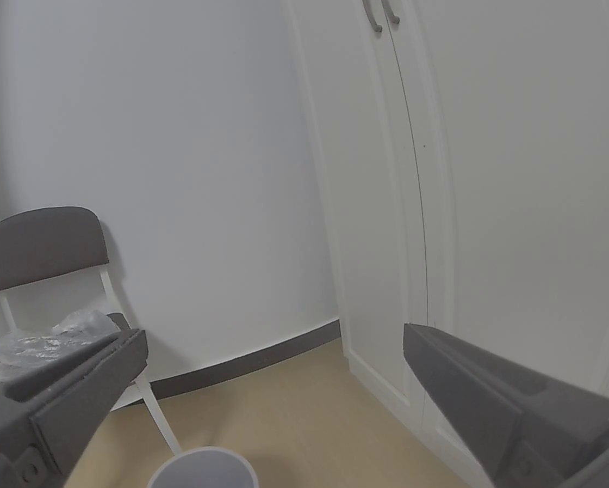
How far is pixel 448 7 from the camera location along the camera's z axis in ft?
0.95

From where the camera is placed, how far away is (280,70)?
900 mm

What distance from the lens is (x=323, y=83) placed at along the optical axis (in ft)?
2.06

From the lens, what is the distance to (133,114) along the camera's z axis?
0.73m

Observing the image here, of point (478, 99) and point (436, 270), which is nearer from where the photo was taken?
point (478, 99)

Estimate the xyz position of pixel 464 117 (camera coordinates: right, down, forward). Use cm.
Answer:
(23.7, -17.1, 35.2)

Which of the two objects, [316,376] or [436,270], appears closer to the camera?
[436,270]

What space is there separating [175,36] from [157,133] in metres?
0.35

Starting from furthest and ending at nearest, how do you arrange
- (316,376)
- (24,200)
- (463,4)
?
1. (316,376)
2. (24,200)
3. (463,4)

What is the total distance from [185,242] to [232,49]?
0.70 metres

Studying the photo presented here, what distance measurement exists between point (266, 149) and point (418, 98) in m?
0.64

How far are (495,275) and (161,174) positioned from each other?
2.975ft

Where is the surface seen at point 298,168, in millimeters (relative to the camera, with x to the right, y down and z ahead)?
(-20, -280, 1017)

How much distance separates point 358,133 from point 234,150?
489mm

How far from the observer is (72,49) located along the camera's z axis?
57.7 cm

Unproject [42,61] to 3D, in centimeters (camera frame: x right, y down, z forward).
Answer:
(-85.5, -56.1, 54.1)

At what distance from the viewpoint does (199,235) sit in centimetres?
91.8

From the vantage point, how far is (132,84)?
701mm

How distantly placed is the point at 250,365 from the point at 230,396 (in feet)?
0.51

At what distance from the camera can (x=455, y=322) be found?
1.613ft

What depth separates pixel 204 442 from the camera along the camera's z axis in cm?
79.2

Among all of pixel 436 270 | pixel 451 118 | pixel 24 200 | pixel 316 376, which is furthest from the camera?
pixel 316 376

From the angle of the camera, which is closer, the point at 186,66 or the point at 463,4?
the point at 463,4
